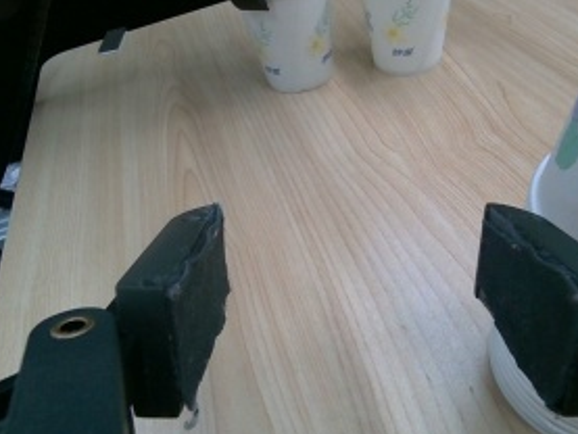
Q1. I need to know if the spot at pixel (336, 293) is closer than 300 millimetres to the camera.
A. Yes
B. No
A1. A.

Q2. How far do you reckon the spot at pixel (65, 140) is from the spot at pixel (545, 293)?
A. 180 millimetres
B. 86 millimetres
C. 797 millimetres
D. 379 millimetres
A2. D.

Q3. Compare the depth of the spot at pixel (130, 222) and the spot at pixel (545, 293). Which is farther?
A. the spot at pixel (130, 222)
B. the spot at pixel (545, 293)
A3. A.

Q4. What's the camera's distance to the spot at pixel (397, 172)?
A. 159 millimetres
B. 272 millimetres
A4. B.

